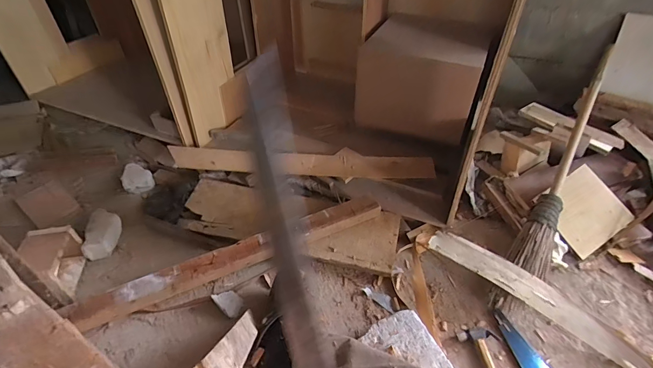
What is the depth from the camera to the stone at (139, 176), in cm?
120.6
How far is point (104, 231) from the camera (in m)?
0.986
